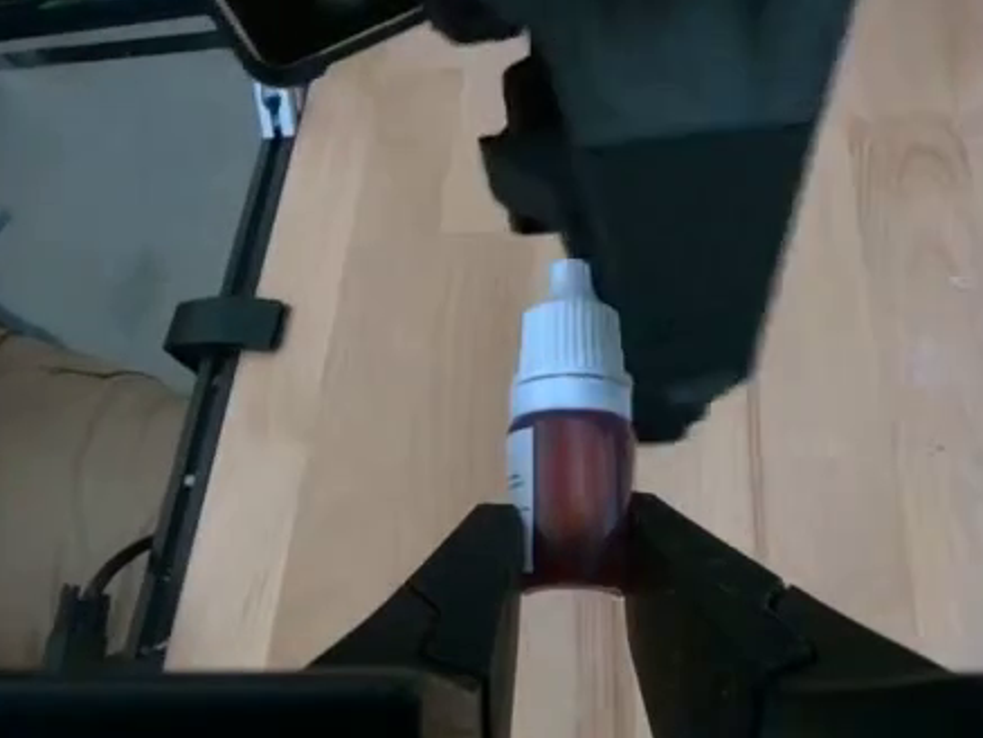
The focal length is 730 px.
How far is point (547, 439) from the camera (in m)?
0.09
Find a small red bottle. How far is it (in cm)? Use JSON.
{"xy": [572, 439], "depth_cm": 9.4}
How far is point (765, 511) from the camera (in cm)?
26.4
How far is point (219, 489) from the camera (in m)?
0.31
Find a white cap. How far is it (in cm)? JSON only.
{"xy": [572, 379], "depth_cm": 9.7}
